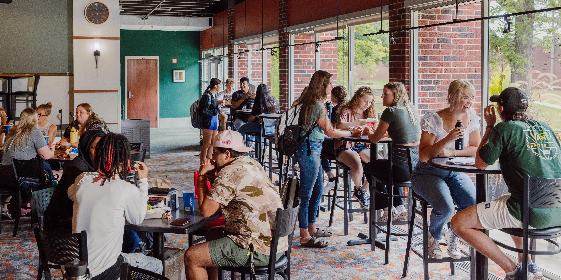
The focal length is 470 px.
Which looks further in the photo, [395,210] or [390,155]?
[395,210]

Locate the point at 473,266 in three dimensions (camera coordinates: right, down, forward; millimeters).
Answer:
(1273, 835, 3085)

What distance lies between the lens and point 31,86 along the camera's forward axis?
8805 mm

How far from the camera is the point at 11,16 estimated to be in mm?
9426

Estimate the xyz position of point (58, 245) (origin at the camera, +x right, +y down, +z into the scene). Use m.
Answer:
(-1.05, 0.50, 2.23)

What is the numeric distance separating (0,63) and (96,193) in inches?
351

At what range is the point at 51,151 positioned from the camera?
4.76 m

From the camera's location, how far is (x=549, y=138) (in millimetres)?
2561

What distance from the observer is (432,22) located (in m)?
5.19

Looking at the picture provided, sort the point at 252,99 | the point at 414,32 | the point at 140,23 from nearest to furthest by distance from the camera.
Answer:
1. the point at 414,32
2. the point at 252,99
3. the point at 140,23

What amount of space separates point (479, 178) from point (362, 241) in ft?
5.53

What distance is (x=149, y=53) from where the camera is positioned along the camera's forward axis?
15.5m

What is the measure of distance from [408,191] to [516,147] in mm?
2880

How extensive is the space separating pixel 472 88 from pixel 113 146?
238cm

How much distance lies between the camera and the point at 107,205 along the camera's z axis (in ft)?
7.44

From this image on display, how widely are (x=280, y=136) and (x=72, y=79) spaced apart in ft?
20.1

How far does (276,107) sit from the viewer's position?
7508 millimetres

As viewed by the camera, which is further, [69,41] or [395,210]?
[69,41]

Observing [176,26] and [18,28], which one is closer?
[18,28]

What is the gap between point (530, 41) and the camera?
393 cm

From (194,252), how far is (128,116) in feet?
45.5

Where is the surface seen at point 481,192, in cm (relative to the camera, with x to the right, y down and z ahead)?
(120, 31, 279)

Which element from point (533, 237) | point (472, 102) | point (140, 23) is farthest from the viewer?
point (140, 23)
